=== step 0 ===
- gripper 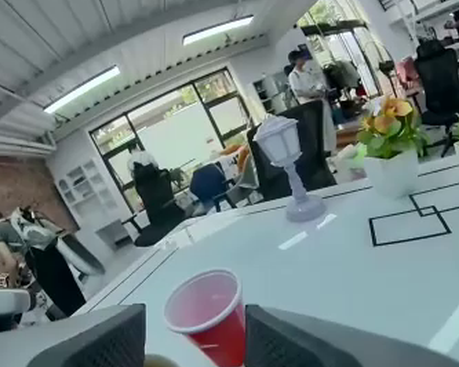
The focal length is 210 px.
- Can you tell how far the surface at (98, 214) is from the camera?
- 3.55 m
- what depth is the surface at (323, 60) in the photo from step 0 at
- 4.44 m
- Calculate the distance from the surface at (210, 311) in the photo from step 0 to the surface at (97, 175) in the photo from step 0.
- 4.24 m
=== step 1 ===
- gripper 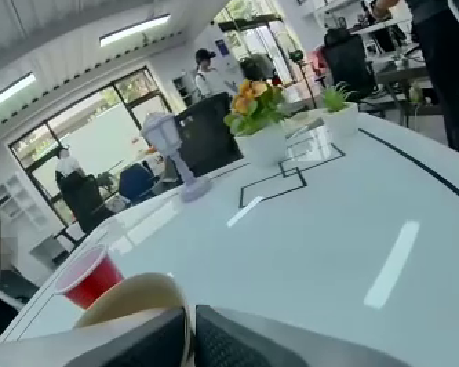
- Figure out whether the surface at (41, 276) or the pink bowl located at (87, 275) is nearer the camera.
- the pink bowl located at (87, 275)
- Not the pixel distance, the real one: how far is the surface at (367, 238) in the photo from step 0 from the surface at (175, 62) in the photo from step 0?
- 4.44 m
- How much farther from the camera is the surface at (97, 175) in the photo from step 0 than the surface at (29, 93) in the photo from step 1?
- 1.13 m
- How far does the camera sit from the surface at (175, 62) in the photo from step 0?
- 3.76 m
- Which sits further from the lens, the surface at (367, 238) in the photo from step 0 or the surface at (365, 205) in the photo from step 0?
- the surface at (365, 205) in the photo from step 0
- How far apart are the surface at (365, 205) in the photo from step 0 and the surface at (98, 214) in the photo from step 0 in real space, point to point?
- 4.30 m
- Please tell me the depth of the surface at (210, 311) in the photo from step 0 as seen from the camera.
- 0.18 m
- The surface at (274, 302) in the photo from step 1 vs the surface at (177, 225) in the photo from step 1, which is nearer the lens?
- the surface at (274, 302) in the photo from step 1
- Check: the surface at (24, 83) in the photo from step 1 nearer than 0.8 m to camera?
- no
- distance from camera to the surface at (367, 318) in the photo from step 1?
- 0.10 m
